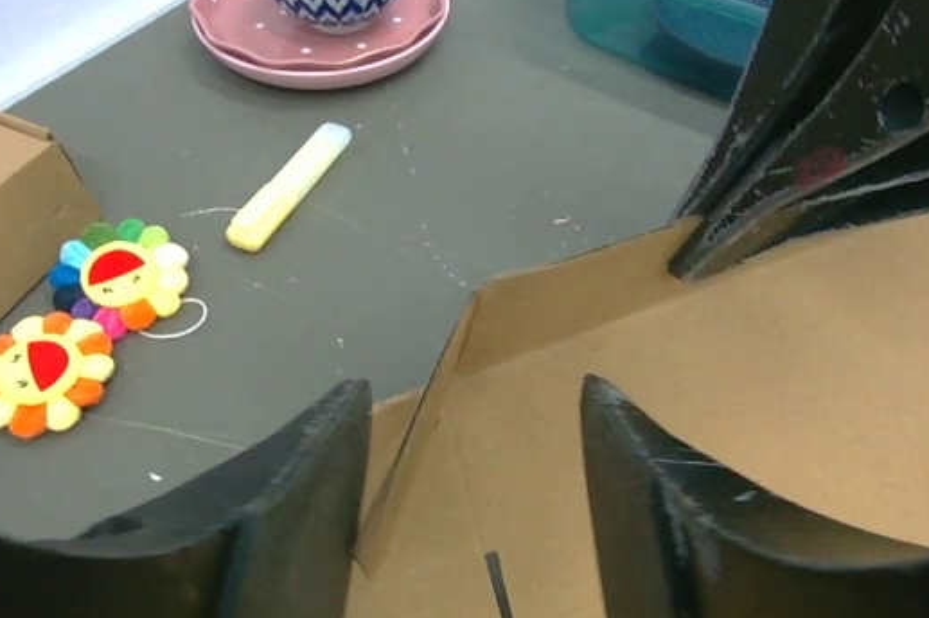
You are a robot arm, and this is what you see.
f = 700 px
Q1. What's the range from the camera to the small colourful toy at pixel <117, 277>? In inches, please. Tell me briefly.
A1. Looks like 15.1 inches.

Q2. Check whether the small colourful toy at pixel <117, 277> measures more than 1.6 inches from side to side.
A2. Yes

